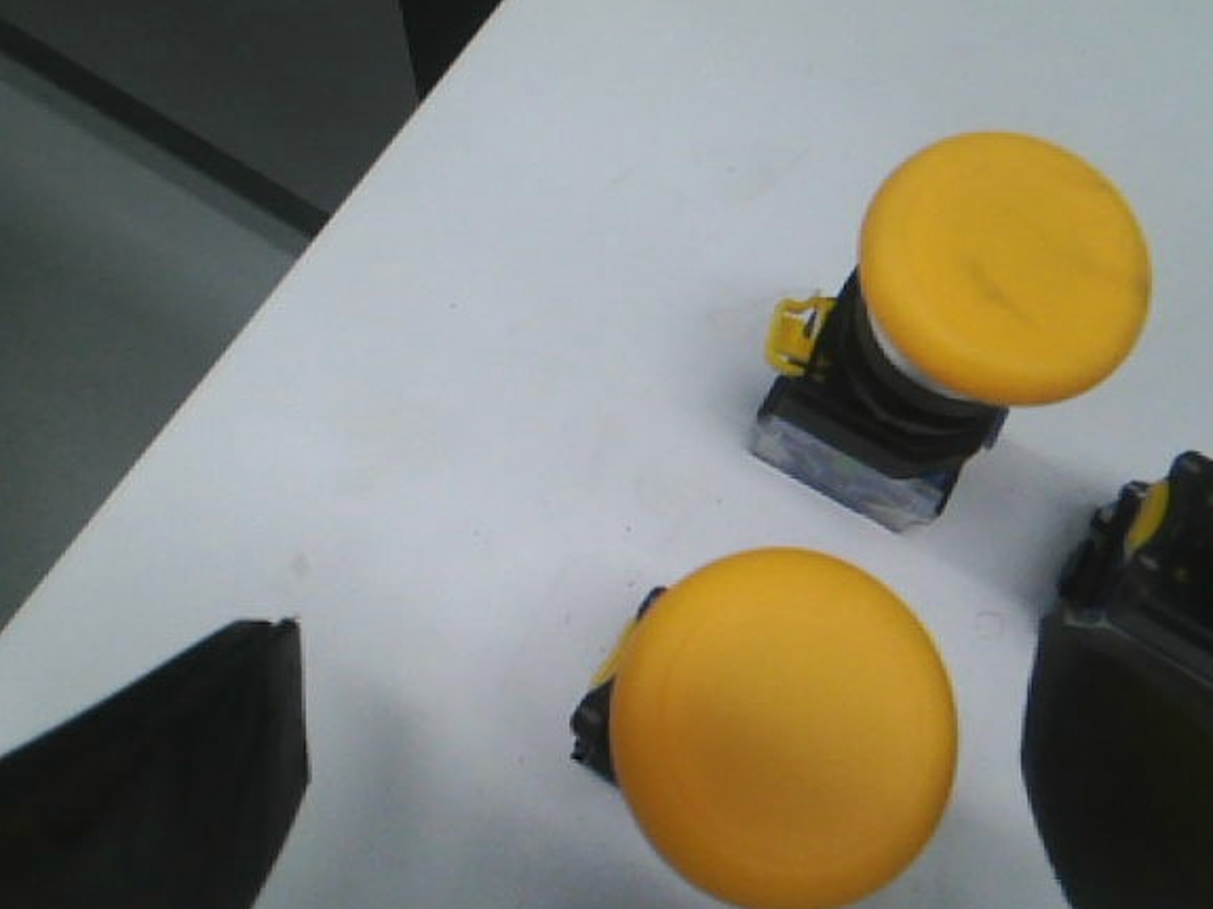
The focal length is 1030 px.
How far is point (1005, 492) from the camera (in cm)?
20.3
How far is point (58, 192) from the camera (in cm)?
99.9
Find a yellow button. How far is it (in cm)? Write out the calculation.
Location: (1003, 252)
Endpoints: (859, 268), (1148, 268)
Size in pixels = 1148 − 859 = 289 px
Real size ≈ 3.7 cm
Depth = focal length × real size / size in pixels = 1030 × 3.7 / 289 = 13.2 cm
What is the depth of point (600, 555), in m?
0.191
